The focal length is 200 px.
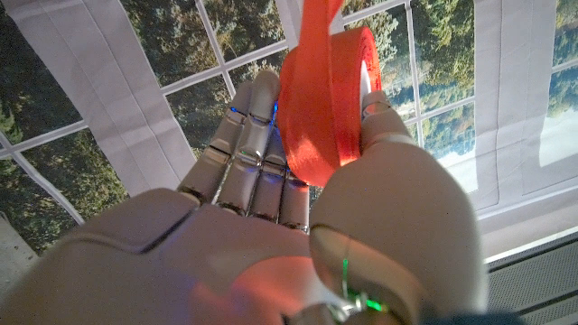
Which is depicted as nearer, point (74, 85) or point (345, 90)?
point (345, 90)

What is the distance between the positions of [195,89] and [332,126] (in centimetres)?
34.7

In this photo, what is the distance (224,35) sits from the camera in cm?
33.5

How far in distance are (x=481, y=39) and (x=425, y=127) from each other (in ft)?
0.549

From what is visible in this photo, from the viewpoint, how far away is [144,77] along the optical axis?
347 millimetres

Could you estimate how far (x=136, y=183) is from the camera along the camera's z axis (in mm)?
404

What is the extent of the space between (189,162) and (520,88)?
2.233 ft

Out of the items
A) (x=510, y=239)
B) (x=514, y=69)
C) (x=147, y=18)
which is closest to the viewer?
(x=147, y=18)

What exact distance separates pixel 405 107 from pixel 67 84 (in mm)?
610

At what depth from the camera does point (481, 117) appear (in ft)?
1.380

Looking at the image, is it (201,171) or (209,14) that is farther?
(209,14)

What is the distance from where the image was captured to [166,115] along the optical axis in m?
0.368

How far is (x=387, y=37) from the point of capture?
0.358 m

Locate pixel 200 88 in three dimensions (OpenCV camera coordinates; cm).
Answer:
(-16.5, -13.2, 35.7)

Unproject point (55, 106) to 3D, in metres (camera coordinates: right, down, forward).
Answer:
(-0.412, -0.100, 0.349)

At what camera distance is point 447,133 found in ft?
1.394

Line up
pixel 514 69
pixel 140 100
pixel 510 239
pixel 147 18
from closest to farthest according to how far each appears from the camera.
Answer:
pixel 147 18
pixel 140 100
pixel 514 69
pixel 510 239

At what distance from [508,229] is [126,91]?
36.10 inches

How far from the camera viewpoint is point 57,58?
0.327 m

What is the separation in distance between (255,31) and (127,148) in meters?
0.310

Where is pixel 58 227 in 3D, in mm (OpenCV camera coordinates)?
(-487, 111, 418)

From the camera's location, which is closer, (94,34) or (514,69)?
(94,34)

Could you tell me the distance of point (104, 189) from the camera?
1.324 ft
